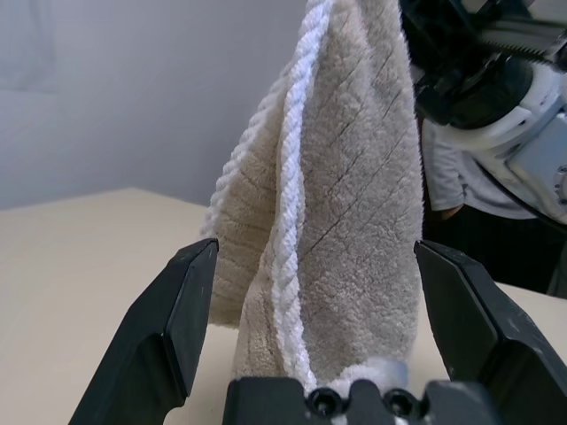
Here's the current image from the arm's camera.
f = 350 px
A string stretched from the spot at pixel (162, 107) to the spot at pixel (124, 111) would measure 13 cm.
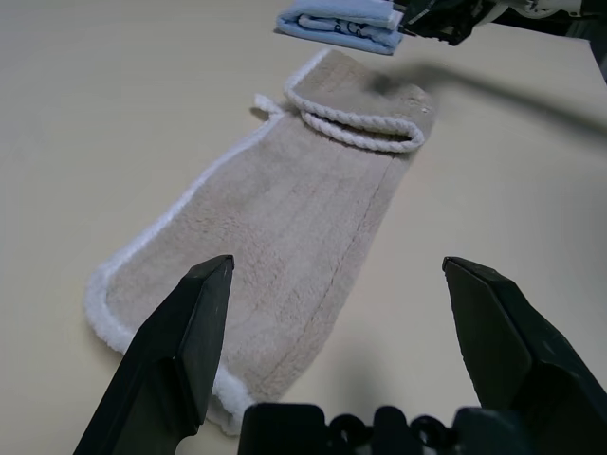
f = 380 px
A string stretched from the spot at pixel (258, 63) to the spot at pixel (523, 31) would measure 52 cm.
